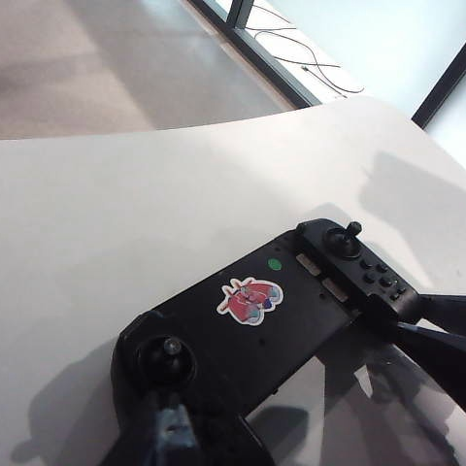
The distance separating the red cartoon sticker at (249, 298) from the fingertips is 21 centimeters.
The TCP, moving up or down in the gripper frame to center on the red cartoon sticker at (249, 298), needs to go 10 centimeters down.
